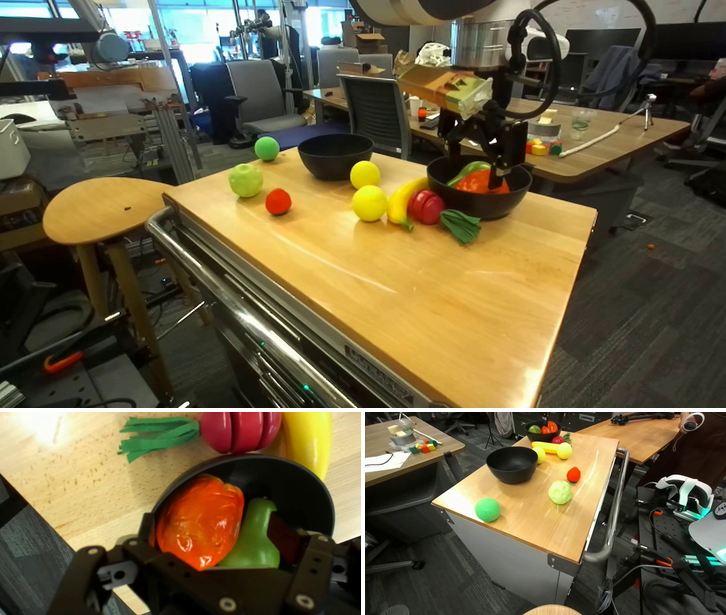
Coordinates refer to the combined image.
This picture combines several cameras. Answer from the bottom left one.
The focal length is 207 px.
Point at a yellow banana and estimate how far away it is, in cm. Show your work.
Location: (310, 443)
Endpoints: (280, 443), (330, 446)
Size in pixels = sqrt((330 - 280)^2 + (446 - 443)^2) = 50 px
Actual size: about 4.3 cm
Depth = focal length * actual size / size in pixels = 207 * 4.3 / 50 = 17.8 cm
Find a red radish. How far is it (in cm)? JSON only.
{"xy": [248, 431], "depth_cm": 15.2}
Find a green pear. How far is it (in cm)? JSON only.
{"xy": [257, 536], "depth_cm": 19.4}
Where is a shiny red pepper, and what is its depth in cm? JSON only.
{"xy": [200, 521], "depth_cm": 16.3}
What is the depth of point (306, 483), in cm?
17.1
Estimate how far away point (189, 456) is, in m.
0.206
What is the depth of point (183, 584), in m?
0.076
